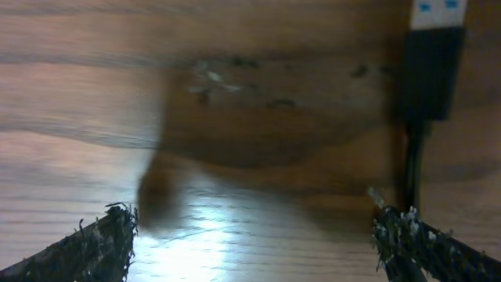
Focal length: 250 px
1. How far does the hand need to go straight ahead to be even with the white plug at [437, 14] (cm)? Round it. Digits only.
2
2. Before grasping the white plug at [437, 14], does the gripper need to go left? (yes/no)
no
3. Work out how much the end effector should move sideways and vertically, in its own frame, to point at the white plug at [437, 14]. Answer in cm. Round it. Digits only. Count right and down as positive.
[6, -7]
